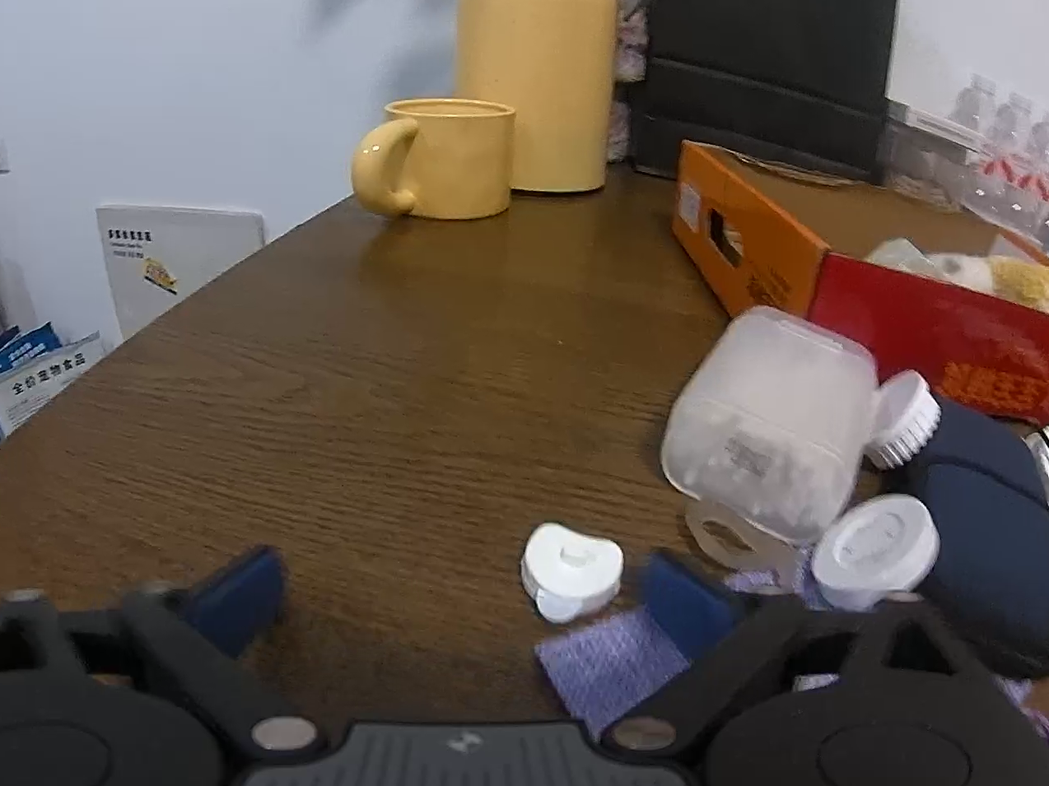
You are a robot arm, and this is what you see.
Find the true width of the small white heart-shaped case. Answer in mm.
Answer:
27 mm
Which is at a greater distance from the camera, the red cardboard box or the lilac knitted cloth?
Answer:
the red cardboard box
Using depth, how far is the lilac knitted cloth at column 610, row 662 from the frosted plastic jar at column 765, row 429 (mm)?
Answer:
84 mm
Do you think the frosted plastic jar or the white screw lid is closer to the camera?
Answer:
the white screw lid
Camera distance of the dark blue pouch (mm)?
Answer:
128 mm
